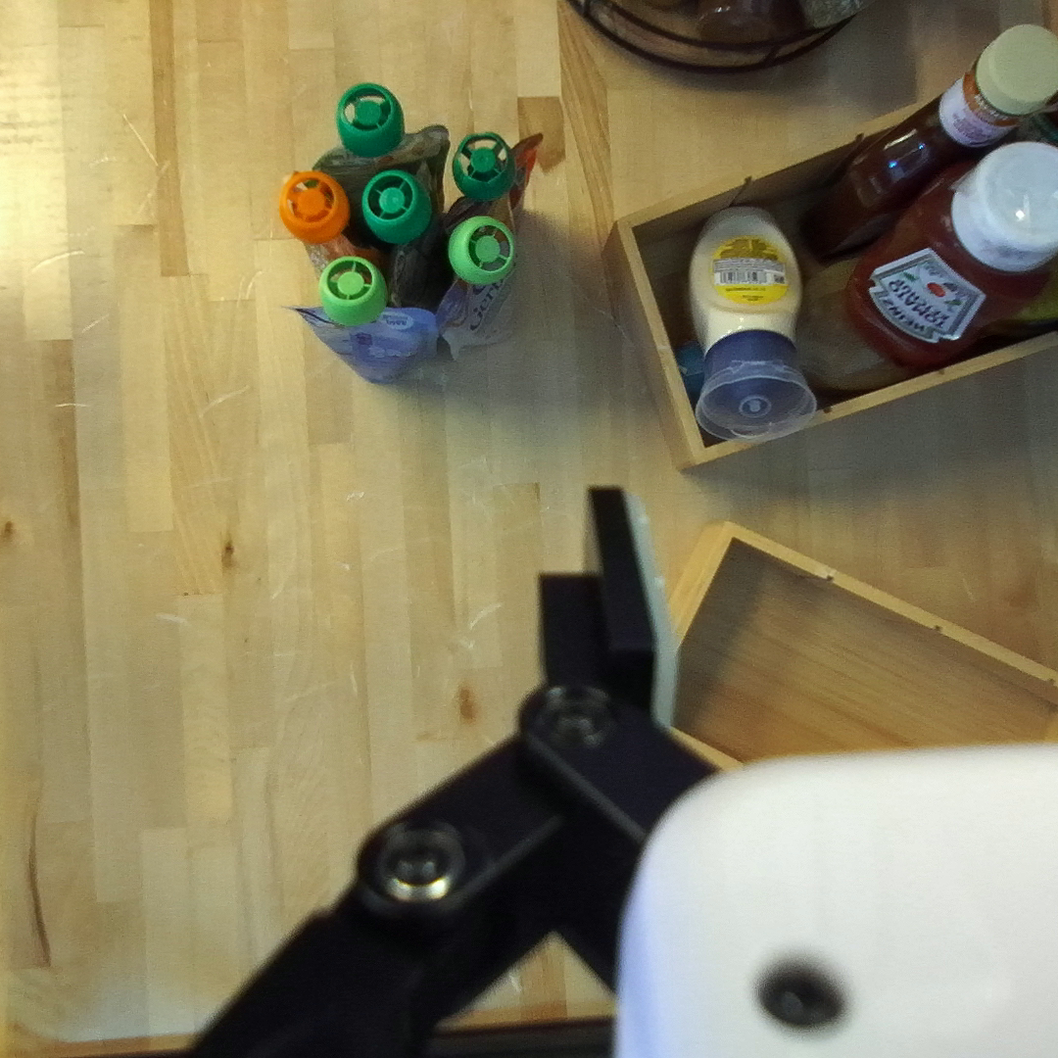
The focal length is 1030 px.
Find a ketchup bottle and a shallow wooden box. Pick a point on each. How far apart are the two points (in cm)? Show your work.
Ketchup bottle: at (953, 273), depth ≈ 49.4 cm
Shallow wooden box: at (652, 236), depth ≈ 60.7 cm
Offset across the image ≈ 13.8 cm
Depth offset = 60.7 - 49.4 = 11.3 cm
Distance = sqrt(offset across the image^2 + depth offset^2) = sqrt(13.8^2 + 11.3^2) = 17.8 cm
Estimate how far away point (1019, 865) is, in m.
0.071
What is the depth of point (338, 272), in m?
0.492
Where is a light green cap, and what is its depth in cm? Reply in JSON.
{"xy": [352, 284], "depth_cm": 48.9}
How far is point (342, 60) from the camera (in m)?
0.641
